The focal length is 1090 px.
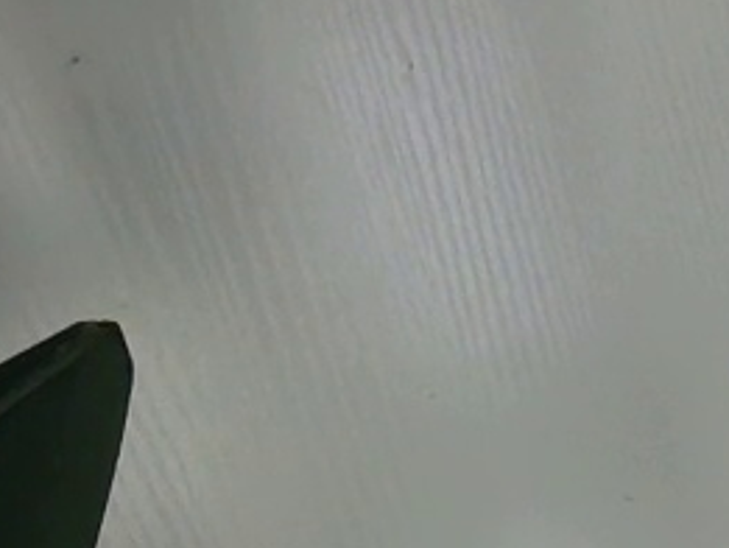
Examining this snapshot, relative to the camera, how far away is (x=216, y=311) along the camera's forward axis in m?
0.277

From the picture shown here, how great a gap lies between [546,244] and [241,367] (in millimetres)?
94

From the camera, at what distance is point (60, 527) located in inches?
5.11

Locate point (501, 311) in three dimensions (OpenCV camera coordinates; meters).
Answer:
(0.039, 0.010, 0.310)

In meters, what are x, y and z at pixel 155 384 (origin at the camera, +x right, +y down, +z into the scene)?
(-0.051, 0.027, 0.273)

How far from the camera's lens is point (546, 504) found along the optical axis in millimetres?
327

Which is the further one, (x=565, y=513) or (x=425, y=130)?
(x=565, y=513)

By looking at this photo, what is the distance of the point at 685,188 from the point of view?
0.330 meters

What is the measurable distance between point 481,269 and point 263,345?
0.066 m

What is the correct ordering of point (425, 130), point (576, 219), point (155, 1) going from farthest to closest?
point (576, 219) → point (425, 130) → point (155, 1)

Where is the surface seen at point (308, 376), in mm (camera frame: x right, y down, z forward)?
(-14, 26, 289)

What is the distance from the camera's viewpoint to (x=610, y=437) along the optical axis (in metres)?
0.333

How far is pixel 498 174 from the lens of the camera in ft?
0.993

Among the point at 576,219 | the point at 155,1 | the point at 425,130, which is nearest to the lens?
the point at 155,1

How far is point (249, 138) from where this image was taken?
27.3 cm

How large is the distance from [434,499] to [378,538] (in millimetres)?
19

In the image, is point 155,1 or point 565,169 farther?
point 565,169

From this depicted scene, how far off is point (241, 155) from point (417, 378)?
0.261 ft

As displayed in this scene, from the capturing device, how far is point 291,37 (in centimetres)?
27.3

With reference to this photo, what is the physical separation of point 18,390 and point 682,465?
0.887ft

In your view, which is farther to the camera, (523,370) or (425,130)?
(523,370)

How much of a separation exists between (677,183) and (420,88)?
92 millimetres

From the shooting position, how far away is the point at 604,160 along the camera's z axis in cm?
31.6
